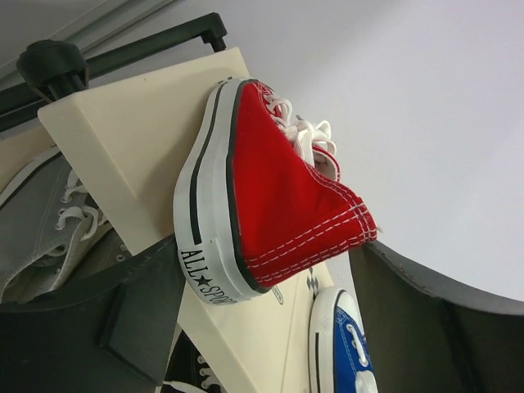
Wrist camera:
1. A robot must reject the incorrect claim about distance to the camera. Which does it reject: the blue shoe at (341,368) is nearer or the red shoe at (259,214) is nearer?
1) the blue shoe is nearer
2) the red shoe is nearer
1
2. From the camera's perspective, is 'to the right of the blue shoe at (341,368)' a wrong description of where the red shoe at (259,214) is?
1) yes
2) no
1
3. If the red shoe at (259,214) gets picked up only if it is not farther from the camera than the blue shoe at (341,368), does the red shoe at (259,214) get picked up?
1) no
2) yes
2
